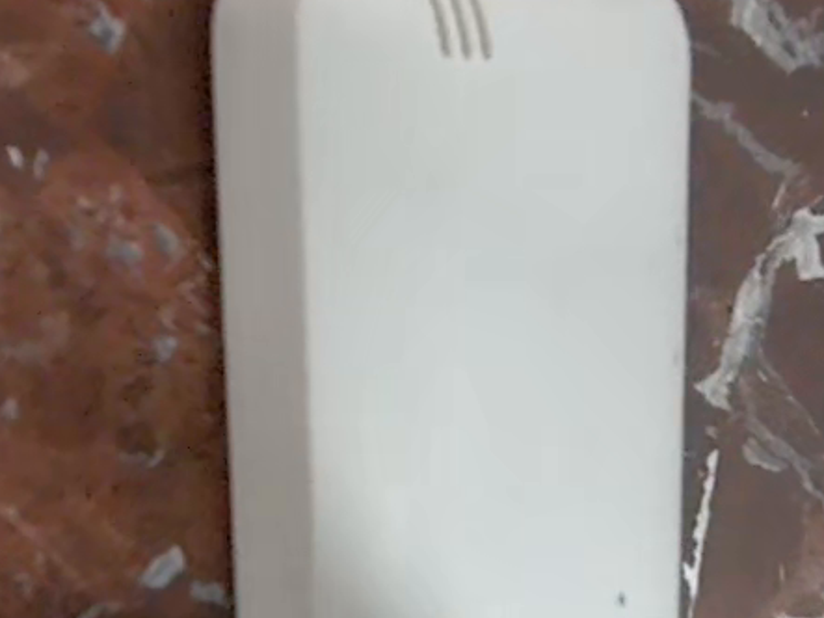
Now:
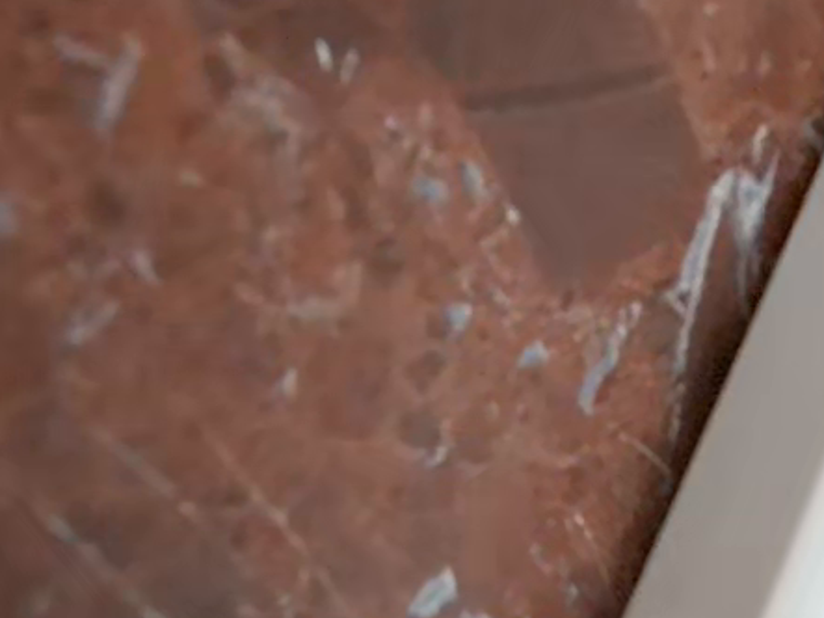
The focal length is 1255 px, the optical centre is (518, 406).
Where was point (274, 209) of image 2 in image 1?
out of view
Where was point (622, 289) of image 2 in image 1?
hidden
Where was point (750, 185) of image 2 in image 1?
hidden
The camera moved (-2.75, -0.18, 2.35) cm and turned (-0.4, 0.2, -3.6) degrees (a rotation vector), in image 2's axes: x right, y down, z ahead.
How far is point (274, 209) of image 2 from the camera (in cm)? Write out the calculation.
Same point in image 1: out of view, so can't triangulate
Depth by eye ≈ 7.6 cm
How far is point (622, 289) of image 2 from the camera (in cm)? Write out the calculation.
Same point in image 1: hidden, so can't triangulate
Depth by eye ≈ 10.1 cm
